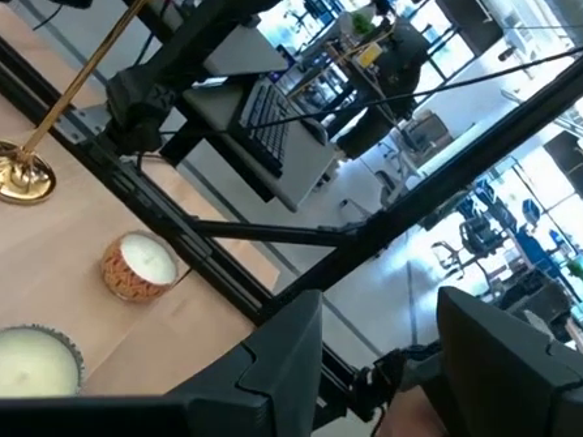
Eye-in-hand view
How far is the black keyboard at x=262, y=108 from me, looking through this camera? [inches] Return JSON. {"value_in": 42}
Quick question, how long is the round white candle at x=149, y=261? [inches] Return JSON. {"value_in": 2}
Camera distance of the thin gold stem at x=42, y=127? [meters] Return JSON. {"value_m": 0.35}
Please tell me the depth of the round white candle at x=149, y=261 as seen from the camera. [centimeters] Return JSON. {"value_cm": 37}
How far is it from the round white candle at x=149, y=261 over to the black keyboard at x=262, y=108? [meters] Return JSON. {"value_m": 0.78}
